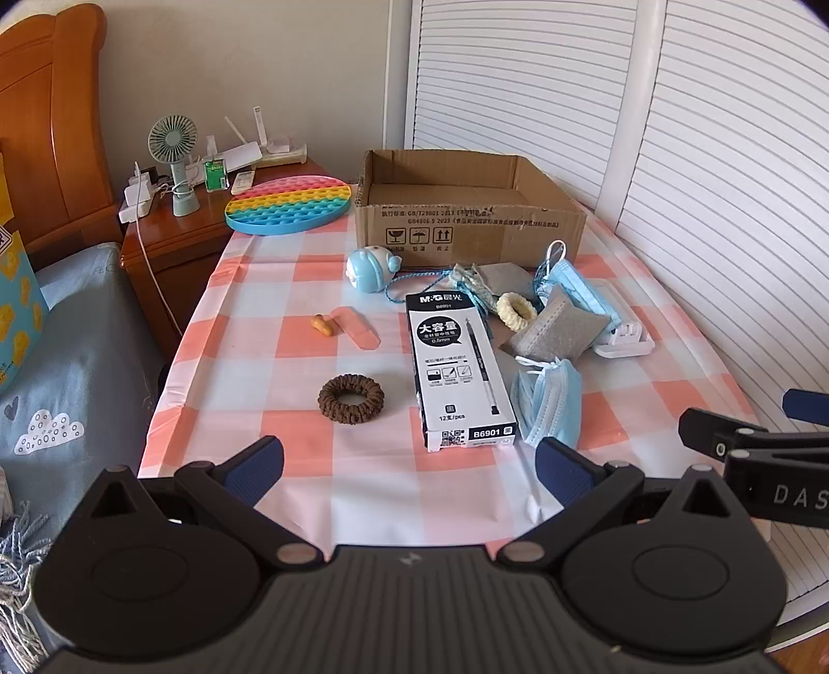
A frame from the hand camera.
How far back from the lens is the rainbow pop mat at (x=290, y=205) (inches)?
about 20.5 in
depth from camera for the black-and-white pen box at (x=459, y=371)
Give it in inches.
about 11.3 in
which is nearer, the small fan or the open cardboard box at (x=467, y=228)
the open cardboard box
For my lab report, what is the width of the black-and-white pen box at (x=459, y=371) (inches)?
about 2.5 in
between the wooden nightstand and the brown scrunchie at (x=351, y=399) which is further from camera
the wooden nightstand
Which is farther from the spot the photo was taken from, the cream scrunchie at (x=517, y=311) or the table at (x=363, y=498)?
the cream scrunchie
